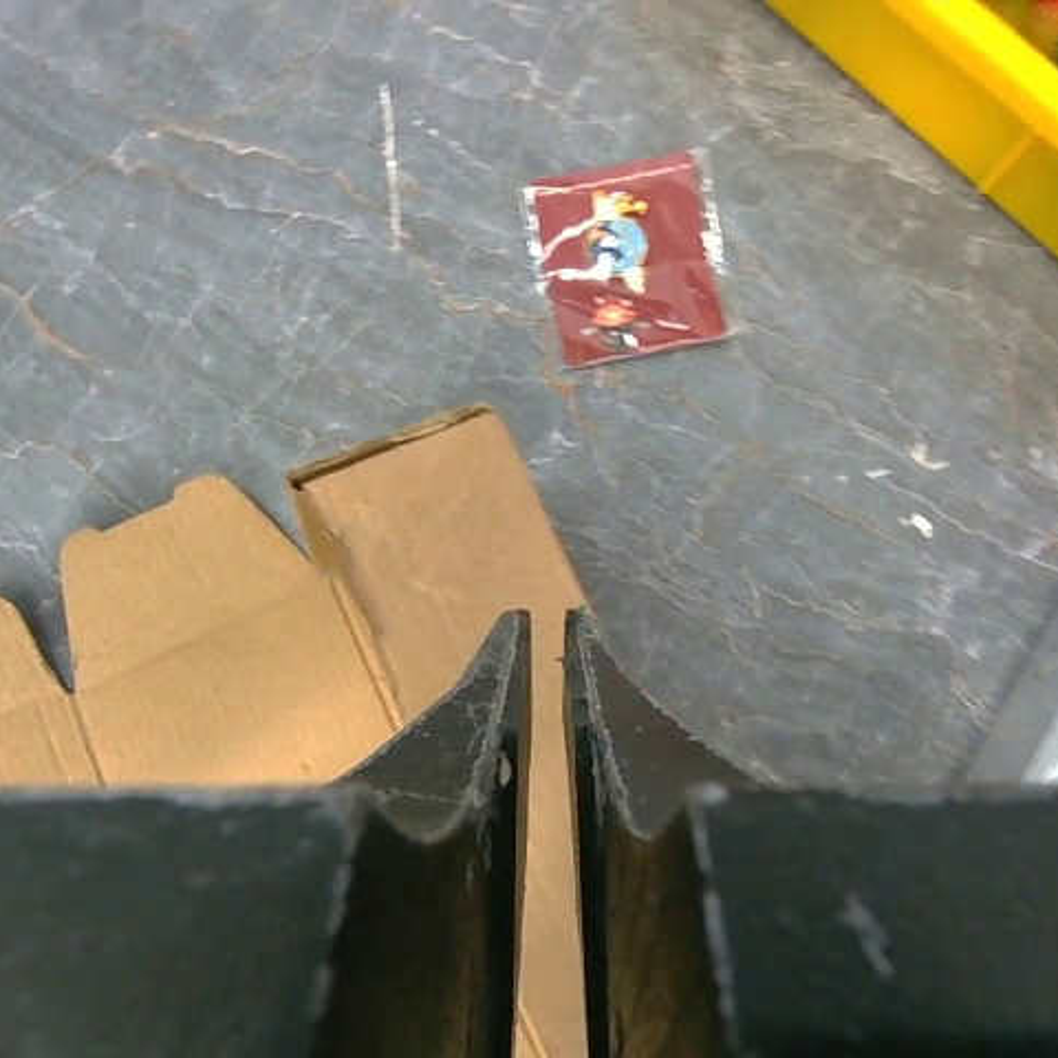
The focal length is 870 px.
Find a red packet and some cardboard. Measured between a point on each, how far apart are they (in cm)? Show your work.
Red packet: pixel (629, 243), depth ≈ 30.6 cm
Cardboard: pixel (236, 660), depth ≈ 28.0 cm
Difference in the image plane ≈ 19.4 cm
Depth difference = 30.6 - 28.0 = 2.6 cm
Straight-line distance = √(difference in the image plane² + depth difference²) = √(19.4² + 2.6²) = 19.6 cm
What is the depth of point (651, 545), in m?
0.294
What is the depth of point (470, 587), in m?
0.197
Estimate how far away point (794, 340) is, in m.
0.310
